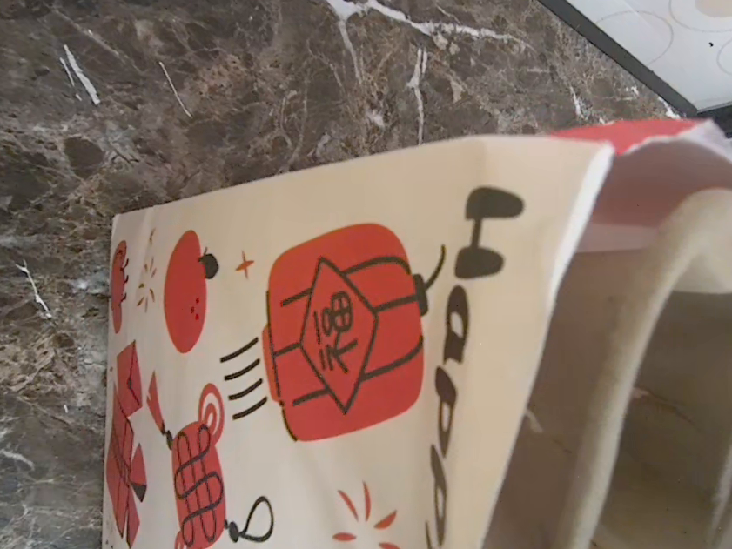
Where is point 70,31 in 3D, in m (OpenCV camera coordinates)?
(-0.134, -0.105, 0.293)

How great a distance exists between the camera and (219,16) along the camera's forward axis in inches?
13.11

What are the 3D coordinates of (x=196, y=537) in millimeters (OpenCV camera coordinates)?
(-52, 77, 190)

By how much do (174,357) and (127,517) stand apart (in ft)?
0.28

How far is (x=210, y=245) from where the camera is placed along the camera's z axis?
0.619 ft

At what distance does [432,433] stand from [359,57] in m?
0.33

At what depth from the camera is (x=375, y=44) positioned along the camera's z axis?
0.39 meters

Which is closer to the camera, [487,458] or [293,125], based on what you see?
[487,458]

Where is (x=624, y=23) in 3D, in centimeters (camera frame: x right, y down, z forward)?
(26.3, -23.8, 56.8)

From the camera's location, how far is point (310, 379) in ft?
0.45

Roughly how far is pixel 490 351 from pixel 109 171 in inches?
10.29

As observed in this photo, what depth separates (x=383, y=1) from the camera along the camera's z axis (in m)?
0.40

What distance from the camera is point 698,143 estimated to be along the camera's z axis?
0.323 feet

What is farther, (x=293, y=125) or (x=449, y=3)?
(x=449, y=3)

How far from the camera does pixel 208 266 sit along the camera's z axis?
189 millimetres

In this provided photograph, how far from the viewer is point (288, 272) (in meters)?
0.15

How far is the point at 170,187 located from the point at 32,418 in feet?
0.39

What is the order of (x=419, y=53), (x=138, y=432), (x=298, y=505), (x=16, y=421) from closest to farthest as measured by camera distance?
(x=298, y=505), (x=138, y=432), (x=16, y=421), (x=419, y=53)

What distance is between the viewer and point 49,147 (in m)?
0.29

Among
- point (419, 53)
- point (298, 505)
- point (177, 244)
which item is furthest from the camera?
point (419, 53)

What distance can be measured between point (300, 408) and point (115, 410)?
162mm

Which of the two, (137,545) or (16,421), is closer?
(137,545)

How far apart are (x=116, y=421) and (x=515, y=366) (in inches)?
9.12
